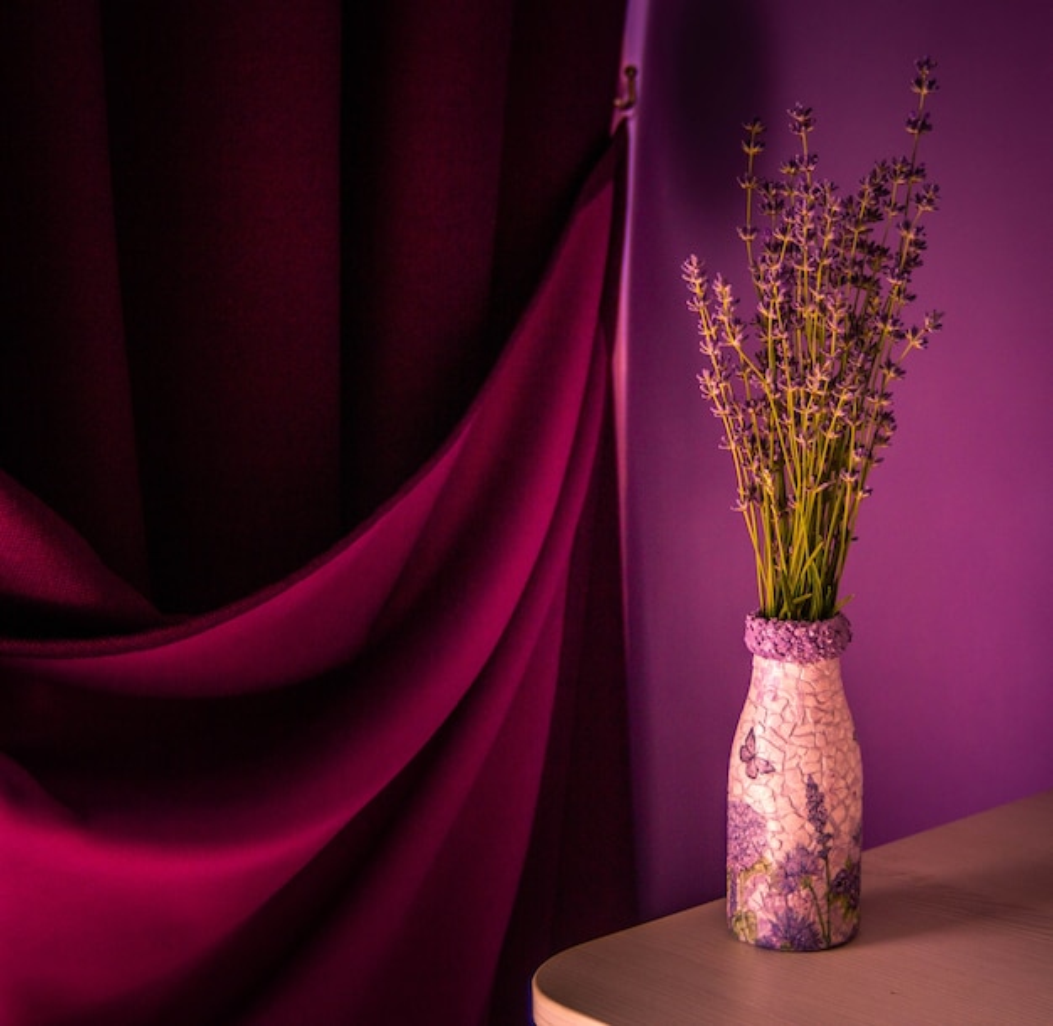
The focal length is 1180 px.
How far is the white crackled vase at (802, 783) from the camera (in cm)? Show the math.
Edge pixels: (794, 621), (794, 951)
Physical span: about 26.5 cm
Span in pixels = 951 - 621 = 330 px
Distance from the camera = focal length * physical span / span in pixels = 1180 * 26.5 / 330 = 94.8 cm
